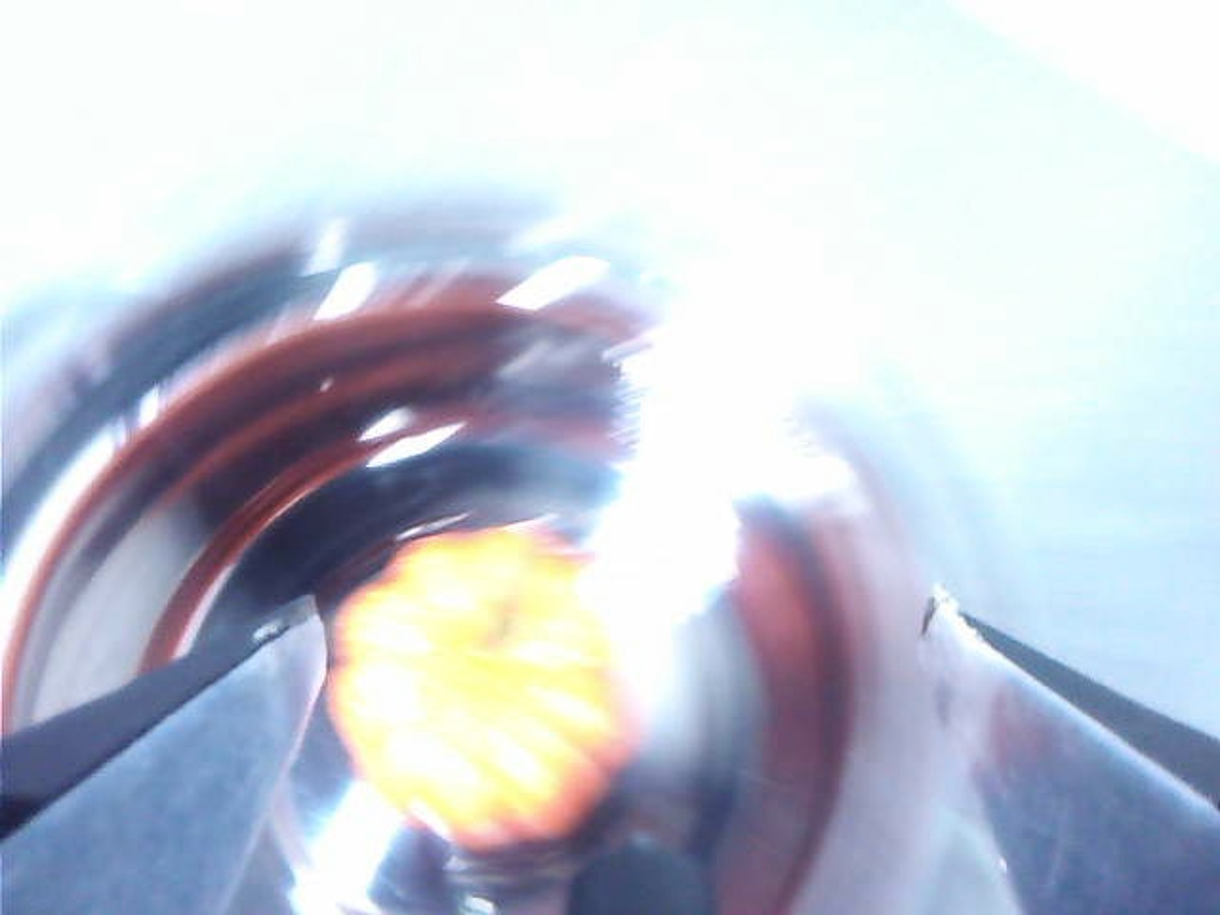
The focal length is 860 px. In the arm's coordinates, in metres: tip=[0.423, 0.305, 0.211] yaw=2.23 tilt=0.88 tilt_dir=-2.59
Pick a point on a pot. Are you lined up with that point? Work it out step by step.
Pot: pixel (231, 479)
Going straight down, the gripper lands at: (572, 733)
Error right in the image ≈ -0.102 m
Error up in the image ≈ 0.074 m
Image right, in the arm's axes = (cos(yaw), sin(yaw)) = (cos(2.23), sin(2.23)) = (-0.612, 0.790)
Image up, in the arm's axes = (-sin(yaw), cos(yaw)) = (-0.790, -0.612)
Move = error right × image right + error up × image up = -0.102 × (-0.612, 0.790) + 0.074 × (-0.790, -0.612) = (0.004, -0.126) m
Goal = tip + move = (0.423, 0.305) + (0.004, -0.126) = (0.427, 0.179) m
Length of the move = √(0.004² + (-0.126)²) = 0.126 m
Lined up (within 0.02 m)? 0.126 ≥ 0.02, so no
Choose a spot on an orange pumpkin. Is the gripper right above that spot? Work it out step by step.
Orange pumpkin: pixel (479, 689)
Going straight down, the gripper lands at: (572, 733)
Error right in the image ≈ -0.023 m
Error up in the image ≈ 0.009 m
Image right, in the arm's axes = (cos(yaw), sin(yaw)) = (cos(2.23), sin(2.23)) = (-0.612, 0.790)
Image up, in the arm's axes = (-sin(yaw), cos(yaw)) = (-0.790, -0.612)
Move = error right × image right + error up × image up = -0.023 × (-0.612, 0.790) + 0.009 × (-0.790, -0.612) = (0.007, -0.024) m
Goal = tip + move = (0.423, 0.305) + (0.007, -0.024) = (0.430, 0.281) m
Length of the move = √(0.007² + (-0.024)²) = 0.025 m
Lined up (within 0.02 m)? 0.025 ≥ 0.02, so no
